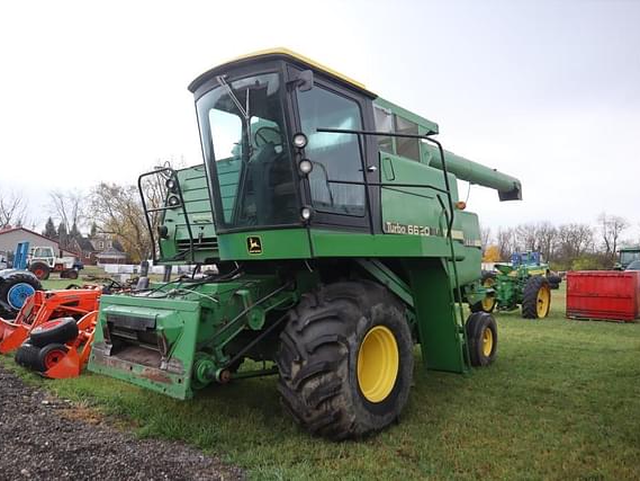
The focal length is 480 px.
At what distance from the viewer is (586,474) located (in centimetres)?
335

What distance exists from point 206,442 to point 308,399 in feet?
2.95

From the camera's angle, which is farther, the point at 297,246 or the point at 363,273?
the point at 363,273

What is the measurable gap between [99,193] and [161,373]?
40.4 metres

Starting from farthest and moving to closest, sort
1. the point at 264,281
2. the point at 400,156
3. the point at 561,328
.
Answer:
1. the point at 561,328
2. the point at 400,156
3. the point at 264,281

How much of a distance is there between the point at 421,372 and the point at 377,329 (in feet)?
7.85

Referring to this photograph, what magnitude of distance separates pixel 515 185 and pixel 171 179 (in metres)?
6.69

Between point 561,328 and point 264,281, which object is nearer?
point 264,281

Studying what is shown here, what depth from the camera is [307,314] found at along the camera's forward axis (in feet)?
12.5

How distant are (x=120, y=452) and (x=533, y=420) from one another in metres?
3.54

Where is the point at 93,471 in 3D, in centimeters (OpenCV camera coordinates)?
(-154, 156, 325)

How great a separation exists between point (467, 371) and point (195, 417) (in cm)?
302

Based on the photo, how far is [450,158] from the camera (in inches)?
284

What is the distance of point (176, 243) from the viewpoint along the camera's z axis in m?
6.65

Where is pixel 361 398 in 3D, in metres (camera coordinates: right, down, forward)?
(0.33, 1.26, 3.87)

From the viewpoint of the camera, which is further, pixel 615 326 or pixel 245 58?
pixel 615 326

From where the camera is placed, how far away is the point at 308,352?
12.0 ft

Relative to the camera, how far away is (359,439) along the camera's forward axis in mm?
3835

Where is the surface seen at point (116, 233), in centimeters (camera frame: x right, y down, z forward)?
(-1628, -55, 3834)

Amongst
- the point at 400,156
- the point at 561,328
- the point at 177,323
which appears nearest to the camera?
the point at 177,323

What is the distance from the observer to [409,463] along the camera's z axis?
349 centimetres

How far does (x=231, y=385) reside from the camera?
5.50 metres

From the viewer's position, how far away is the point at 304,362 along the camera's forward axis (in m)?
3.64
